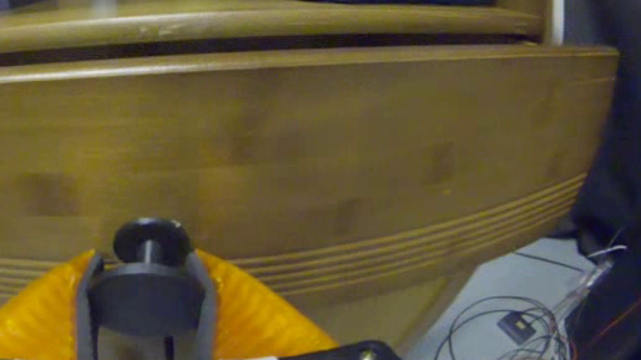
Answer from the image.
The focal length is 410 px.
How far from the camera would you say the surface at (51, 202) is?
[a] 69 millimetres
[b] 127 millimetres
b
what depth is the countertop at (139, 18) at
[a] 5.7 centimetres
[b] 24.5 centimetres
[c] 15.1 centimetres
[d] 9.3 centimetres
c
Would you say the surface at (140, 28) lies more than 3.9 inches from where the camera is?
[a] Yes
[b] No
a
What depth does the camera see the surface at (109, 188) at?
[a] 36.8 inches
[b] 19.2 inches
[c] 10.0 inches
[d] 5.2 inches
d
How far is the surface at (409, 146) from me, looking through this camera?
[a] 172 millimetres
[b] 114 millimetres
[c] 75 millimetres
a
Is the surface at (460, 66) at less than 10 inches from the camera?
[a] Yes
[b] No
a
